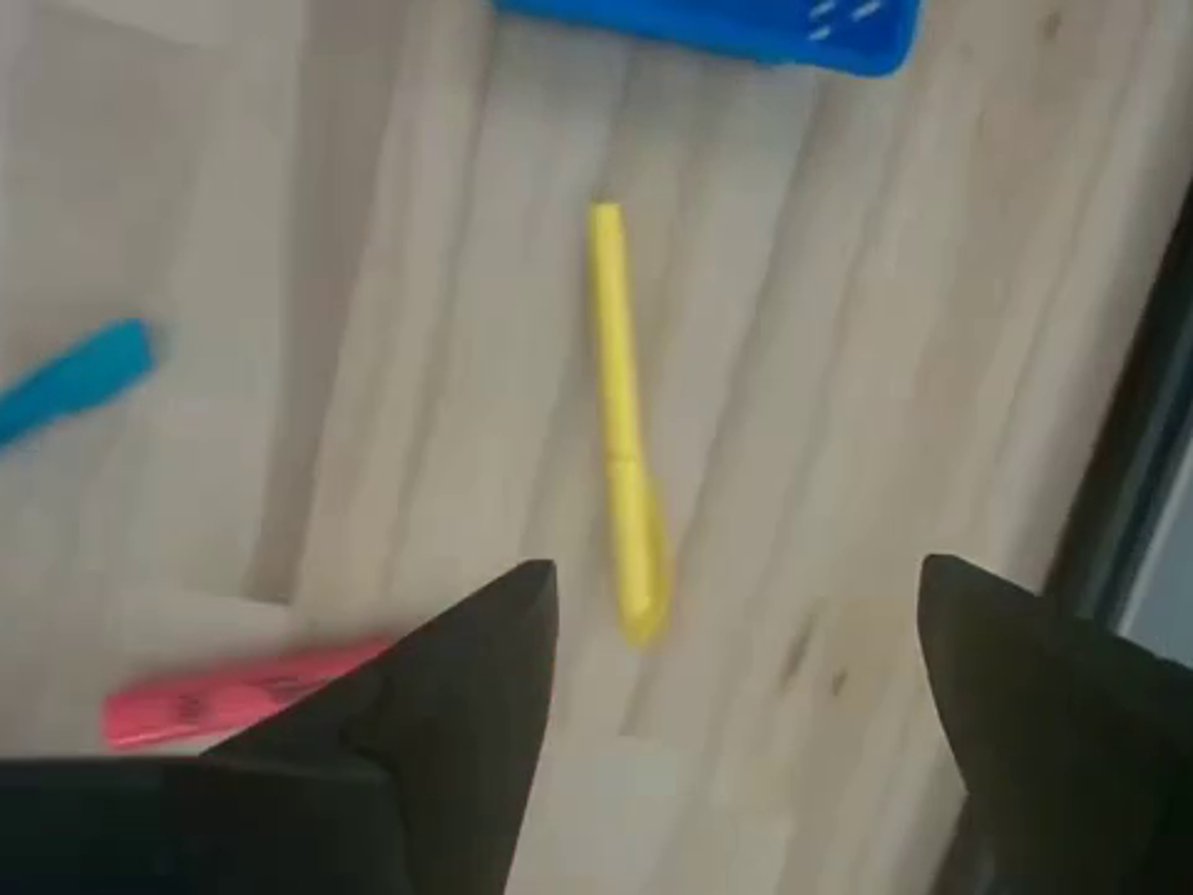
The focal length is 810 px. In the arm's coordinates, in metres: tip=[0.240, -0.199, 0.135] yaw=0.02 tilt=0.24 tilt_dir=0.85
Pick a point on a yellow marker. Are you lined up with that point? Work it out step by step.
Yellow marker: pixel (635, 500)
Going straight down, the gripper lands at: (626, 430)
Error right in the picture ~ 0.002 m
Error up in the picture ~ -0.022 m
Picture right, in the arm's axes = (cos(yaw), sin(yaw)) = (cos(0.02), sin(0.02)) = (1.000, 0.020)
Picture up, in the arm's axes = (-sin(yaw), cos(yaw)) = (-0.020, 1.000)
Move = error right * picture right + error up * picture up = 0.002 * (1.000, 0.020) + (-0.022) * (-0.020, 1.000) = (0.002, -0.022) m
New position = tip + move = (0.240, -0.199) + (0.002, -0.022) = (0.242, -0.221) m
Length of the move = sqrt(0.002**2 + (-0.022)**2) = 0.022 m
Lined up (within 0.02 m)? 0.022 >= 0.02, so no
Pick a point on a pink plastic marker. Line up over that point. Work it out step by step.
Pink plastic marker: pixel (165, 709)
Going straight down, the gripper lands at: (626, 430)
Error right in the picture ~ -0.139 m
Error up in the picture ~ -0.081 m
Picture right, in the arm's axes = (cos(yaw), sin(yaw)) = (cos(0.02), sin(0.02)) = (1.000, 0.020)
Picture up, in the arm's axes = (-sin(yaw), cos(yaw)) = (-0.020, 1.000)
Move = error right * picture right + error up * picture up = -0.139 * (1.000, 0.020) + (-0.081) * (-0.020, 1.000) = (-0.137, -0.084) m
New position = tip + move = (0.240, -0.199) + (-0.137, -0.084) = (0.103, -0.283) m
Length of the move = sqrt((-0.137)**2 + (-0.084)**2) = 0.161 m
Lined up before moving (within 0.02 m)? 0.161 >= 0.02, so no
